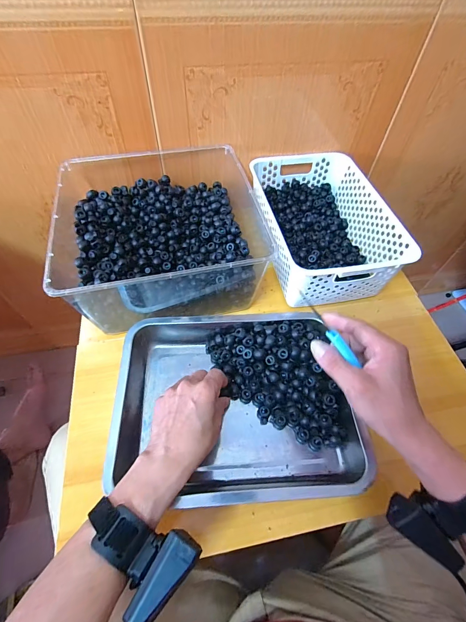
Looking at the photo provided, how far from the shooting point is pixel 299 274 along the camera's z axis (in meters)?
0.45

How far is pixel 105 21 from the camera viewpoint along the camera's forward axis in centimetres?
39.6

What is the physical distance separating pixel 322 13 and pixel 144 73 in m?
0.27

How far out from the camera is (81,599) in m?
0.23

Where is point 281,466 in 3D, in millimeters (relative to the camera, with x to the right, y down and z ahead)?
(63, 201, 386)

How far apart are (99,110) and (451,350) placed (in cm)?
68.2

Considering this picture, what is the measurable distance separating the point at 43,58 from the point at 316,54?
15.67 inches

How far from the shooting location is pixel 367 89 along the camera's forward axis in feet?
1.70

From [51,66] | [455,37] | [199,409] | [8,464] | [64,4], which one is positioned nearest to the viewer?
[199,409]

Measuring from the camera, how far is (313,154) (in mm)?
591

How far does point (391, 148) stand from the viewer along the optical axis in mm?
619

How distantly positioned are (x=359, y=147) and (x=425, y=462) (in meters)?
0.58

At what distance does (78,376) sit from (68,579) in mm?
261

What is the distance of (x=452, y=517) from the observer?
0.891ft

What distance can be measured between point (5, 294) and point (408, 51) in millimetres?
1000

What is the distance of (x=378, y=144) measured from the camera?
60.8 cm

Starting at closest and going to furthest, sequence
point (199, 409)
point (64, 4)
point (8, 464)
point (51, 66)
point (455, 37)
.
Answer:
1. point (199, 409)
2. point (64, 4)
3. point (51, 66)
4. point (455, 37)
5. point (8, 464)

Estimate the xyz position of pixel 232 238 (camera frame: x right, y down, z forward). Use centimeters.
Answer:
(-0.1, -12.8, 52.7)

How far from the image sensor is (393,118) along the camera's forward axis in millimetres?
570

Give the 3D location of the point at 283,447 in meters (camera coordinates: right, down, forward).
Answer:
(0.067, 0.181, 0.399)

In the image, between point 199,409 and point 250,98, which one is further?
point 250,98

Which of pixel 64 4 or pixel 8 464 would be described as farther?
pixel 8 464

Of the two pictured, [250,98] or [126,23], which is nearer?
[126,23]
